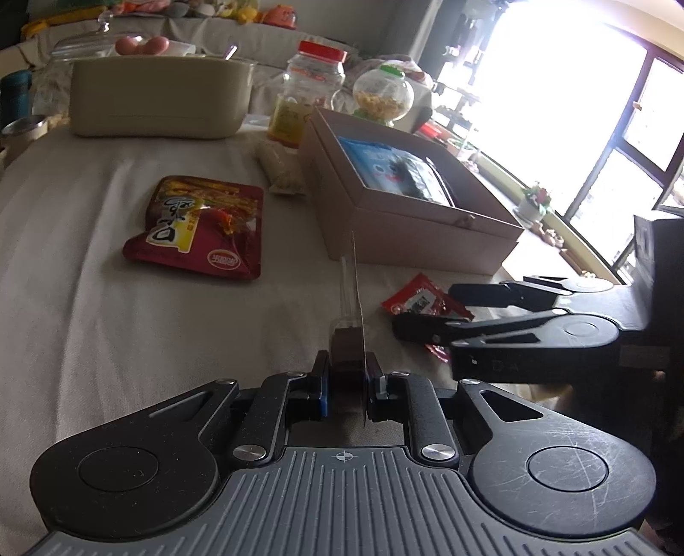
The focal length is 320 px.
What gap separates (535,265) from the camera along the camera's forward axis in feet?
6.25

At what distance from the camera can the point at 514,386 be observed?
0.700 ft

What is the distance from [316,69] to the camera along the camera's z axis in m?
0.35

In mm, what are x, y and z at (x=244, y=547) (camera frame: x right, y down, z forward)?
(-15, 41, 35)

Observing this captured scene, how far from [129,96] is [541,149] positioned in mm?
3377

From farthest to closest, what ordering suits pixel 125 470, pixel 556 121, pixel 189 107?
pixel 556 121
pixel 189 107
pixel 125 470

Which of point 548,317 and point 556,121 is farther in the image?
point 556,121

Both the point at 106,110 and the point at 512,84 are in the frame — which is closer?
the point at 106,110

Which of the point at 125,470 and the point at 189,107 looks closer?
the point at 125,470

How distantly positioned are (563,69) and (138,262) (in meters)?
3.60

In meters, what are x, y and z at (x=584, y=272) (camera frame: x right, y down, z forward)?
(2.074, -0.093, 2.171)

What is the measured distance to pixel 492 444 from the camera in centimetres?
6.0

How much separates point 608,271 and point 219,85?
9.821 ft

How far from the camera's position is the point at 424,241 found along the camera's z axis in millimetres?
263

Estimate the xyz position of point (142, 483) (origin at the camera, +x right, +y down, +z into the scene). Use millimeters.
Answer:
(-39, 39, 44)

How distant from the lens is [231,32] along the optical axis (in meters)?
1.41

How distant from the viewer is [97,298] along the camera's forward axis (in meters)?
0.15

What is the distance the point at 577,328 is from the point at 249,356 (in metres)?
0.17

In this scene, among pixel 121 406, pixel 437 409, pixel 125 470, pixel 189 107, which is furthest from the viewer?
pixel 189 107

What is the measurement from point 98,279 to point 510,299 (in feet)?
0.97

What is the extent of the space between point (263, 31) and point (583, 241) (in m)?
3.05

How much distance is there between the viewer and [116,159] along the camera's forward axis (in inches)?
9.92

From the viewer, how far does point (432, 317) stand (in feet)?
0.61
